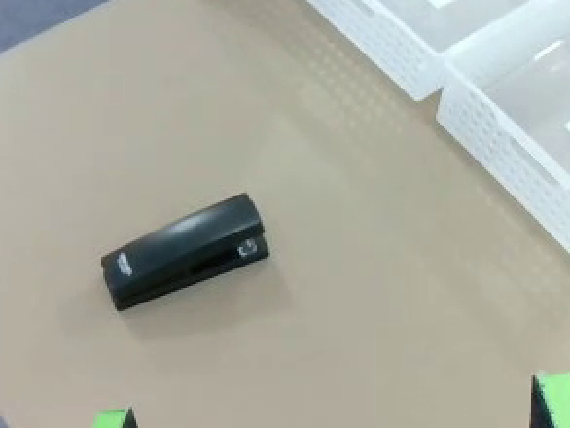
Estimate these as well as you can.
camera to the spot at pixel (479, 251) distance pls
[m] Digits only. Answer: 0.547
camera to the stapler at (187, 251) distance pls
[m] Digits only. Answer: 0.475
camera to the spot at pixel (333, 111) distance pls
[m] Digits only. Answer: 0.603
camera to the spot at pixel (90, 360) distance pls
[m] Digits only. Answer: 0.473
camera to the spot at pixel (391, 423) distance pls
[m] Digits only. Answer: 0.472
